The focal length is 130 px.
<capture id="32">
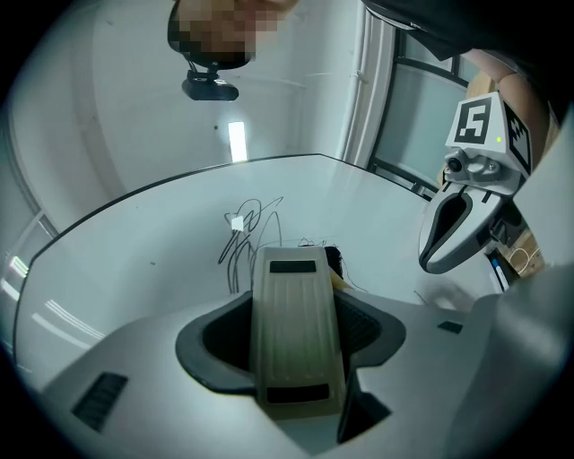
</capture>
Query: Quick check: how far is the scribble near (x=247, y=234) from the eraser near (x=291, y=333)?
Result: The eraser near (x=291, y=333) lies at a distance from the scribble near (x=247, y=234) of about 13.5 cm.
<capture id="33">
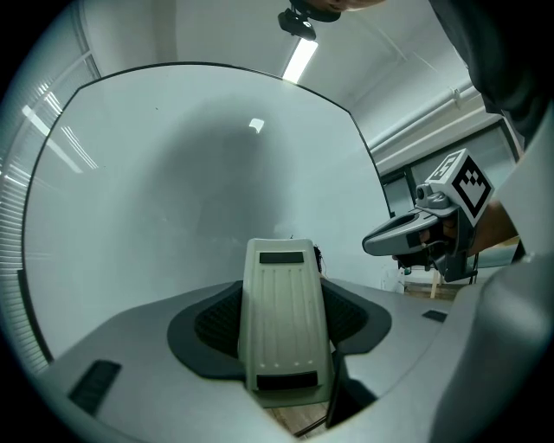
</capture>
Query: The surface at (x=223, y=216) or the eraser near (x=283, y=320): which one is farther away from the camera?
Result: Between the surface at (x=223, y=216) and the eraser near (x=283, y=320), the one lying at greater depth is the surface at (x=223, y=216).
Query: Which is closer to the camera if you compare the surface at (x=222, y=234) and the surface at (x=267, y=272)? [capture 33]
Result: Checking the surface at (x=222, y=234) against the surface at (x=267, y=272), the one with less depth is the surface at (x=267, y=272).
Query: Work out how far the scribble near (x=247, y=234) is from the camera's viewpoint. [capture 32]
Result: The estimated depth of the scribble near (x=247, y=234) from the camera is 17.5 cm.
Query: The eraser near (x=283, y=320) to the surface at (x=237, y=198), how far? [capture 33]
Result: As the crow flies, the eraser near (x=283, y=320) to the surface at (x=237, y=198) is 20.0 cm.
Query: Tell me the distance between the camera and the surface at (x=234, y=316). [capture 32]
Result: The camera sees the surface at (x=234, y=316) at a depth of 6.2 cm.
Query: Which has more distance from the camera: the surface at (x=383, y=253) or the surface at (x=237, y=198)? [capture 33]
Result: Comparing how far the surface at (x=237, y=198) and the surface at (x=383, y=253) are from the camera, the farther is the surface at (x=237, y=198).
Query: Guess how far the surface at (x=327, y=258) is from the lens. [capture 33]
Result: From where the picture was taken, the surface at (x=327, y=258) is about 27.3 cm away.
